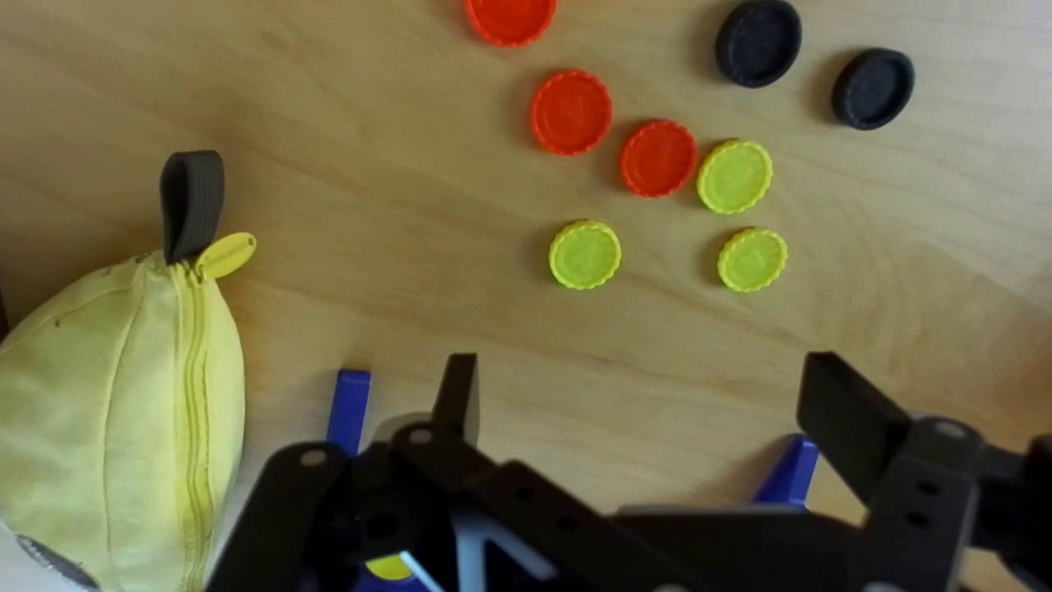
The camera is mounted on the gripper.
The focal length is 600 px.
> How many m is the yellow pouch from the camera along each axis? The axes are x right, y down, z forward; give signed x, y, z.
(-0.148, 0.023, 0.218)
